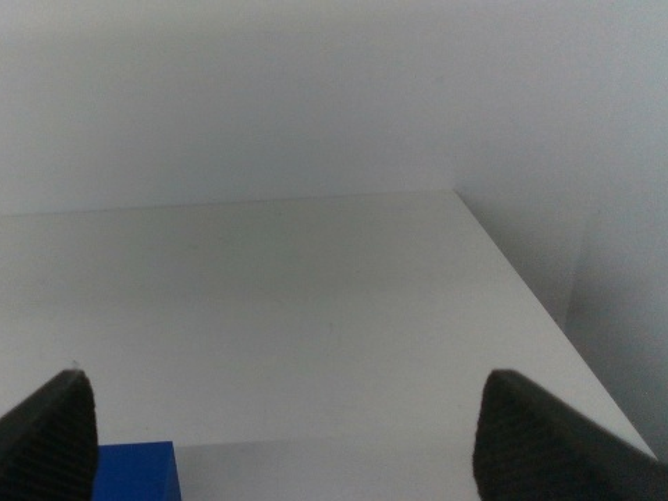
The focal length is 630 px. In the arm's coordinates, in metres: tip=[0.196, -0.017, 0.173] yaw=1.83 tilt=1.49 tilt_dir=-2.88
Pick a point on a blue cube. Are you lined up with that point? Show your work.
Blue cube: at (135, 473)
Going straight down, the gripper lands: below the image
Error right in the image: about -0.064 m
Error up in the image: about 0.113 m
Image right, in the arm's axes = (cos(yaw), sin(yaw)) = (cos(1.83), sin(1.83)) = (-0.256, 0.967)
Image up, in the arm's axes = (-sin(yaw), cos(yaw)) = (-0.967, -0.256)
Move = error right * image right + error up * image up = -0.064 * (-0.256, 0.967) + 0.113 * (-0.967, -0.256) = (-0.093, -0.091) m
New position = tip + move = (0.196, -0.017) + (-0.093, -0.091) = (0.103, -0.108) m
Distance to move = sqrt((-0.093)^2 + (-0.091)^2) = 0.130 m
Lined up (within 0.02 m)? 0.130 >= 0.02, so no
